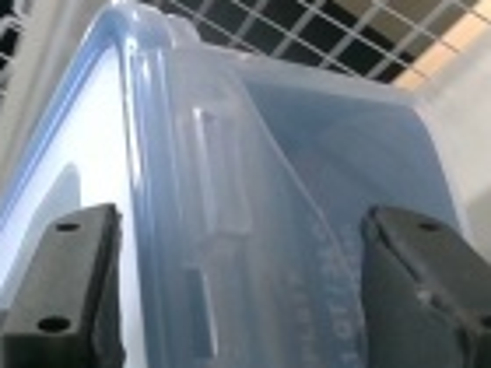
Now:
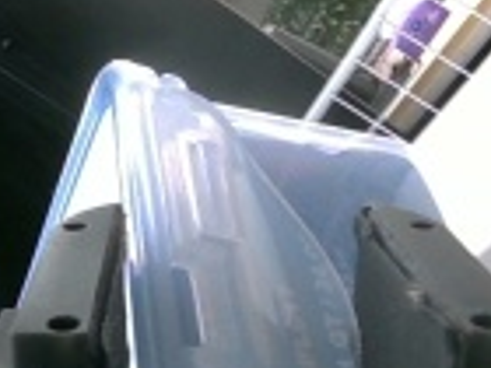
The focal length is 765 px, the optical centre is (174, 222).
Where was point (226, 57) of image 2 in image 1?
out of view
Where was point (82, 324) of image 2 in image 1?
on the gripper
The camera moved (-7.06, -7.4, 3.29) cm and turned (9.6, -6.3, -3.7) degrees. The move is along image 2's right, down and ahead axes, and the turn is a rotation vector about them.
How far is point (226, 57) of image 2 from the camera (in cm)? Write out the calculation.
Same point in image 1: out of view, so can't triangulate
Depth ≈ 139.8 cm
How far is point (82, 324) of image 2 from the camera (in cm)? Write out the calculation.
Same point in image 1: it moves with the camera, so can't triangulate
Depth ≈ 7.7 cm
